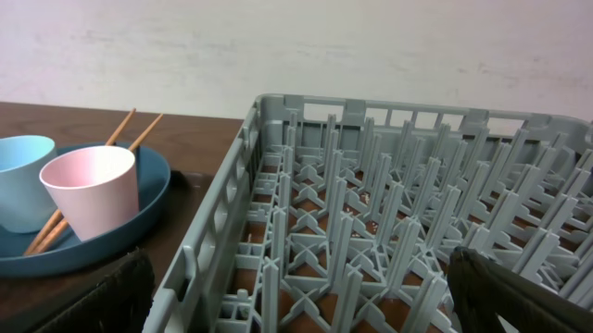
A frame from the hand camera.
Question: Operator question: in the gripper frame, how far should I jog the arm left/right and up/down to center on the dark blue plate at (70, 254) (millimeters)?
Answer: 187 millimeters left, 101 millimeters down.

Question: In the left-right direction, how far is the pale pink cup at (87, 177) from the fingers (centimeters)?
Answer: 21.1 centimeters left.

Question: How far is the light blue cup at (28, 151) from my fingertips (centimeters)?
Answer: Approximately 35.8 centimeters.

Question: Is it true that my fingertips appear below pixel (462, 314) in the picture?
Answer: No.

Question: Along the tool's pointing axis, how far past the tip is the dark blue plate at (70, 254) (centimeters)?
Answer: Approximately 12.2 centimeters.

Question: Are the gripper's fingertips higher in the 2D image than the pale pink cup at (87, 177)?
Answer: No.

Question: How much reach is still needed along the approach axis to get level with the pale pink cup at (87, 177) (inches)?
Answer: Approximately 7.7 inches.

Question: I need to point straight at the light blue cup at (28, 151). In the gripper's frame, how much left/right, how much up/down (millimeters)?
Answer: 281 millimeters left, 46 millimeters down.

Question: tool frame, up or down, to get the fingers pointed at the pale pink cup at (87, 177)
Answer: Down.

